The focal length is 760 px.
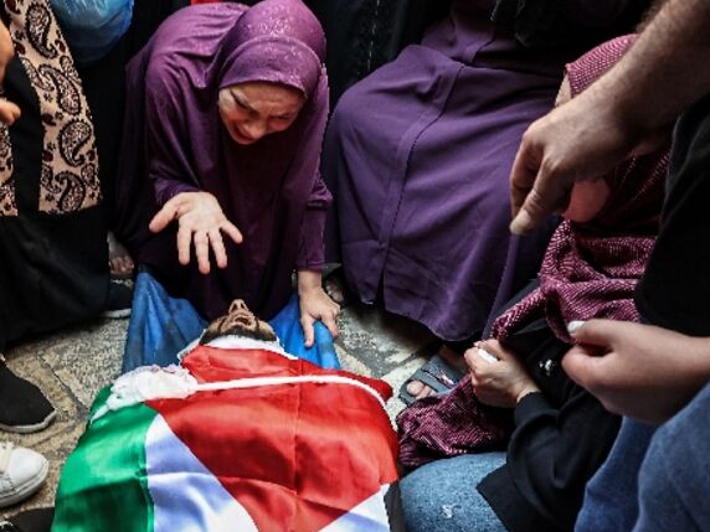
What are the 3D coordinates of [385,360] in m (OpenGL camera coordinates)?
(0.08, -0.25, -2.03)

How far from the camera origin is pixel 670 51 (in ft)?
2.29

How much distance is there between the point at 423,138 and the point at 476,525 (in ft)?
3.63

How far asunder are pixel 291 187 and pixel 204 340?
47cm

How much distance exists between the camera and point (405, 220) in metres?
2.08

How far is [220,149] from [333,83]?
2.72ft

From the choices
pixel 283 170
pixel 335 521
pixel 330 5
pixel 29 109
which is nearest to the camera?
pixel 335 521

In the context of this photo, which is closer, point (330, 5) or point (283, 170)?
point (283, 170)

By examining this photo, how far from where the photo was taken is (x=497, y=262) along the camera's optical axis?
1919mm

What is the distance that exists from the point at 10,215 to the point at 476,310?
112cm

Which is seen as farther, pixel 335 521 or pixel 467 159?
pixel 467 159

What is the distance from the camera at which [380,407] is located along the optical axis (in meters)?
1.41

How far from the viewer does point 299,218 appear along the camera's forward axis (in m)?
1.92

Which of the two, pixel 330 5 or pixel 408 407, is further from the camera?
pixel 330 5

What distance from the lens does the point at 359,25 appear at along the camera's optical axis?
2.44m

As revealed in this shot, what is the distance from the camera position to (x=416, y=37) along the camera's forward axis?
2418mm

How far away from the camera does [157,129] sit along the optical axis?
1808 millimetres

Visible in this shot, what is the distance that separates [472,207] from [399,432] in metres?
0.64

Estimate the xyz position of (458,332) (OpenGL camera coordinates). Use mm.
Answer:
(257, -169, -1939)

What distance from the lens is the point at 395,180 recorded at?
6.95ft

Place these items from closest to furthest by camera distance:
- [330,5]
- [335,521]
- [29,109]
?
[335,521] < [29,109] < [330,5]

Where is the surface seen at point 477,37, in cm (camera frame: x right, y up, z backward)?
(33, 63, -216)

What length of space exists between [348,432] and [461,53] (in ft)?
4.14
